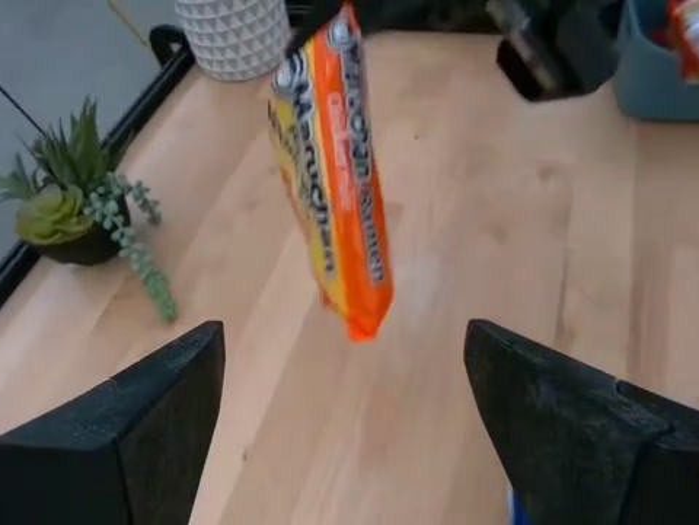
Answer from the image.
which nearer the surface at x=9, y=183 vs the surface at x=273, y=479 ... the surface at x=273, y=479
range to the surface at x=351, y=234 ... 188 mm
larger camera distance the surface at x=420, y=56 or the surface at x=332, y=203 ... the surface at x=420, y=56
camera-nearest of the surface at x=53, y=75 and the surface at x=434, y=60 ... the surface at x=434, y=60
